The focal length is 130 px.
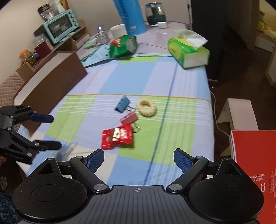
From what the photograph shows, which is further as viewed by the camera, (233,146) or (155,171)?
(233,146)

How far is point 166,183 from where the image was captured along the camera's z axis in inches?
8.62

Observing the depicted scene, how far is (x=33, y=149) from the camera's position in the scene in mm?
149

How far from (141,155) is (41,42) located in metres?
1.301

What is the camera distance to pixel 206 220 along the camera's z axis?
0.033m

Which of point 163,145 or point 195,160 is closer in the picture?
point 195,160

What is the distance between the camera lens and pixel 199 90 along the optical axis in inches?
12.52

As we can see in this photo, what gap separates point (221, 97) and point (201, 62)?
3.328 ft

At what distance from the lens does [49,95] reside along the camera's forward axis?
39.6 cm

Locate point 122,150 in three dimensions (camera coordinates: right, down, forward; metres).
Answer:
(-0.033, 0.068, 0.278)

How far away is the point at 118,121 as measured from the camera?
0.322 m

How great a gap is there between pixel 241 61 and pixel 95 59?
80.47 inches

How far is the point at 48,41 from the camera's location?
0.877m

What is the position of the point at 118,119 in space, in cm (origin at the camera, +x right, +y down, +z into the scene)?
(-4.9, 0.1, 32.5)

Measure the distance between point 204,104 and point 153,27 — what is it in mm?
677

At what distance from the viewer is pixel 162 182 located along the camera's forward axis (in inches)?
8.72

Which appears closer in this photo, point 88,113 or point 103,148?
point 103,148
